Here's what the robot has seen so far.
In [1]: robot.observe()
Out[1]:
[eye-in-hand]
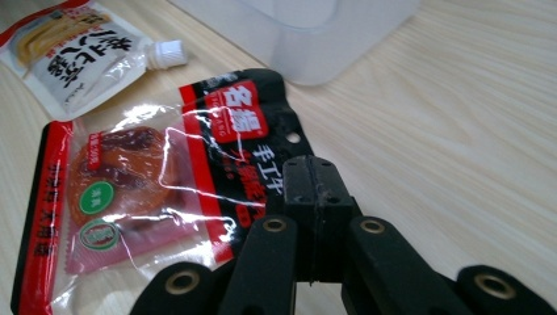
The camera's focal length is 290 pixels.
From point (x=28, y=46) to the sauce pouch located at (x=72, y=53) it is 5 centimetres.
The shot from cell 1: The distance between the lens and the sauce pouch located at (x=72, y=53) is 21 centimetres.
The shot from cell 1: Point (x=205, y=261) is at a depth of 13 centimetres.
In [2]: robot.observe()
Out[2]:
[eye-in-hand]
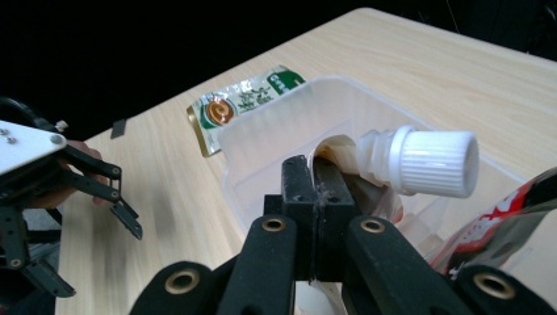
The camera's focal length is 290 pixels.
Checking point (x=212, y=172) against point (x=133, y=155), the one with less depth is point (x=212, y=172).
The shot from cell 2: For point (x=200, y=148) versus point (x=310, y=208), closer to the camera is point (x=310, y=208).
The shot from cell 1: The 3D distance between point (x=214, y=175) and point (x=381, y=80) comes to 13 centimetres.
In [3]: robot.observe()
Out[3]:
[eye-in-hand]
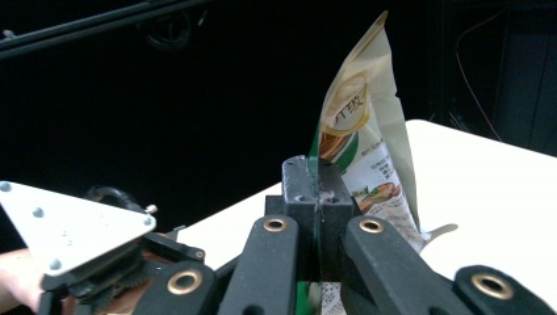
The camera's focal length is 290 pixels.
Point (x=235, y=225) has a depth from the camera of 43 centimetres.
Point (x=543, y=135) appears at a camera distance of 109 centimetres.
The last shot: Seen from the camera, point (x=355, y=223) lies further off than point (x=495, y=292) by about 2 centimetres.
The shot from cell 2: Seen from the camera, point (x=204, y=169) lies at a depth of 35 centimetres.
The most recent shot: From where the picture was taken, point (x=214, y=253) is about 39 centimetres away.
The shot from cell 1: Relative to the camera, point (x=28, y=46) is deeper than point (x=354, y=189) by 7 centimetres.
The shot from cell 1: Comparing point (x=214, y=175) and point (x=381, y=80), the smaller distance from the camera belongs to point (x=214, y=175).
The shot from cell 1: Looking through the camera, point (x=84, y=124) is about 18 centimetres away.
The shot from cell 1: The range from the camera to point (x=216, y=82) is 18 centimetres.
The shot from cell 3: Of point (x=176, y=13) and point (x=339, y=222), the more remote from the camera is point (x=176, y=13).
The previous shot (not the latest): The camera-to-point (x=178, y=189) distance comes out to 34 centimetres.
